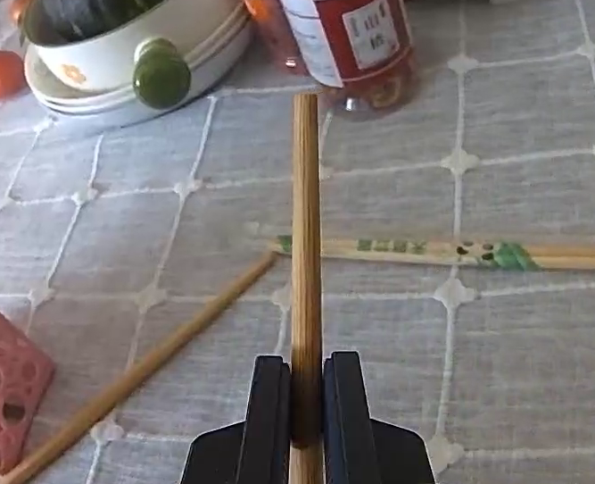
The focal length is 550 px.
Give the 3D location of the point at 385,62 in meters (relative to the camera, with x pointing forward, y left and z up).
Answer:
(0.320, -0.045, 0.090)

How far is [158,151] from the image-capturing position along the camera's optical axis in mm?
380

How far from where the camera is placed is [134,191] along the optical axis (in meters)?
0.369

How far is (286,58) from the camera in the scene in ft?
1.243

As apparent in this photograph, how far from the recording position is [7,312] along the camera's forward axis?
1.117 feet

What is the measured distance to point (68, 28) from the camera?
1.208 feet

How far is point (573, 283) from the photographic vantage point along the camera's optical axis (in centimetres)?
24.9

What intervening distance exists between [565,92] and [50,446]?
0.994 ft

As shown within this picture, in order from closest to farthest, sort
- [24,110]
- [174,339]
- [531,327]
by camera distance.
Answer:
[531,327] → [174,339] → [24,110]

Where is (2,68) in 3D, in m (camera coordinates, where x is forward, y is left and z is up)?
(0.473, 0.238, 0.136)

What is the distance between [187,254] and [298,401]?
21.8cm

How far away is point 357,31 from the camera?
0.299 m

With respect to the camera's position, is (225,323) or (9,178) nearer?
(225,323)

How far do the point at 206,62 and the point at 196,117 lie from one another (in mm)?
34

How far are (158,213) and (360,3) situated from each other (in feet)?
0.509

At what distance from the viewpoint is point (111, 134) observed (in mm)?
403

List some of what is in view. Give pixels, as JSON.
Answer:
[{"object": "single bamboo chopstick", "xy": [305, 220]}]

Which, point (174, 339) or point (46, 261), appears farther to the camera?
point (46, 261)
